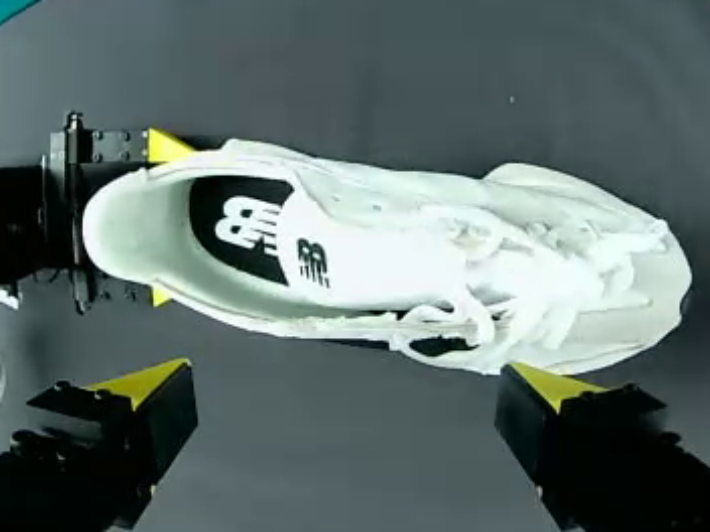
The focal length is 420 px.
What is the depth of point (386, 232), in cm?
15.4
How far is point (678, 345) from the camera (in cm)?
20.0
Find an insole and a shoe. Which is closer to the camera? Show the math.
Insole: at (257, 232), depth ≈ 22.1 cm
Shoe: at (481, 262), depth ≈ 14.9 cm
Compare the depths: 14.9 < 22.1
Answer: shoe
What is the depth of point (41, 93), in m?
0.319
